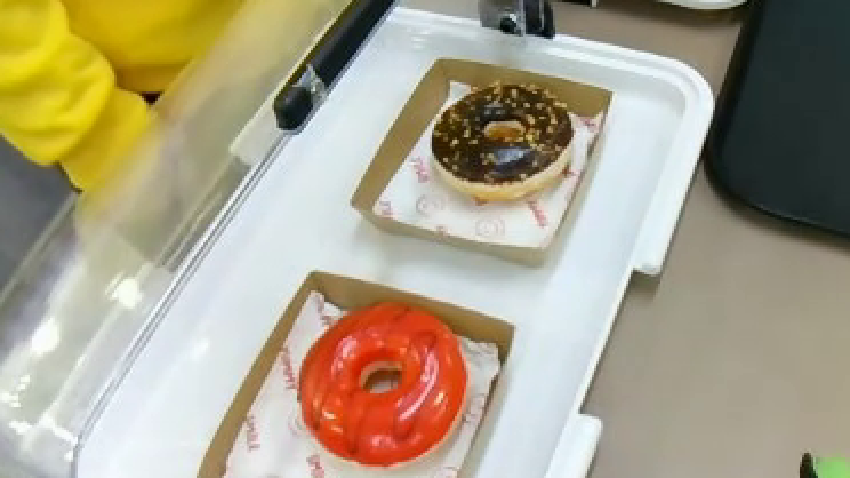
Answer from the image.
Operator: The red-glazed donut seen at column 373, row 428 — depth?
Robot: I'd say 41.3 centimeters.
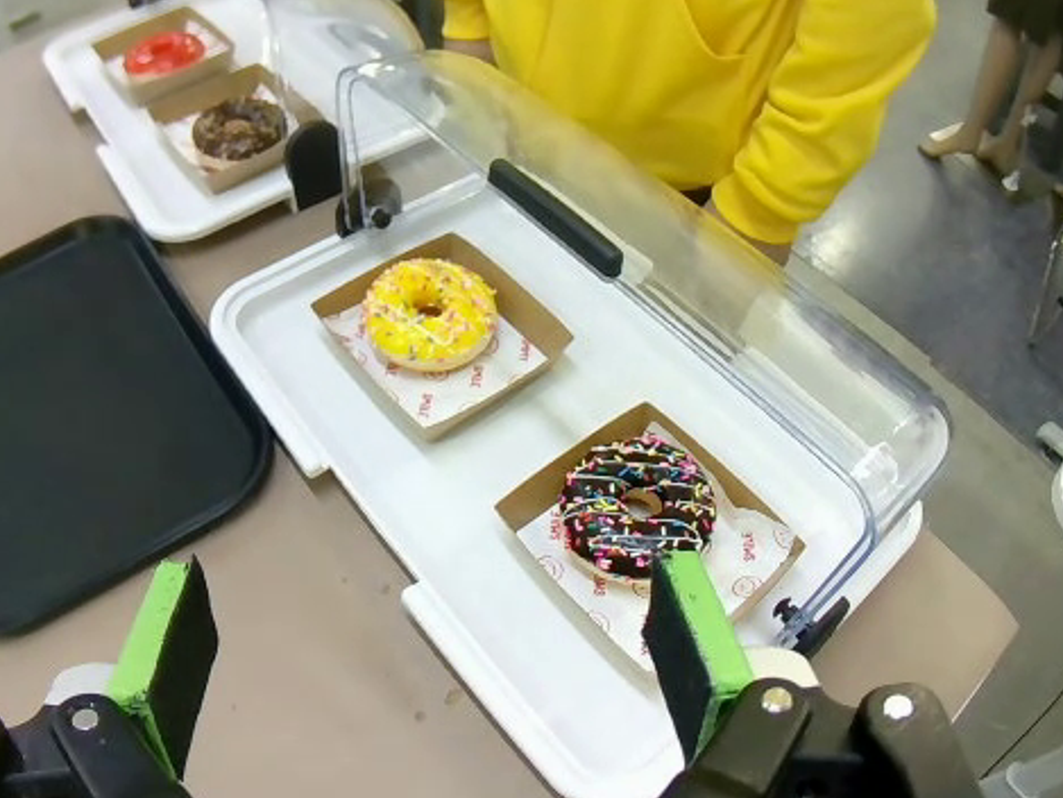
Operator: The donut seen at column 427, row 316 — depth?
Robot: I'd say 59.1 centimeters.
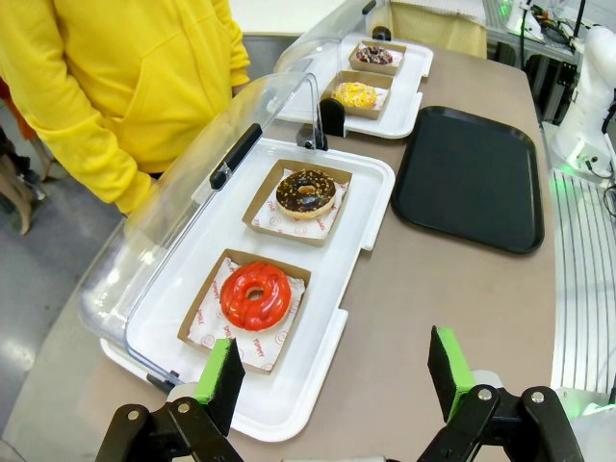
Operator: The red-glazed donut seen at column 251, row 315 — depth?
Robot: I'd say 41.3 centimeters.
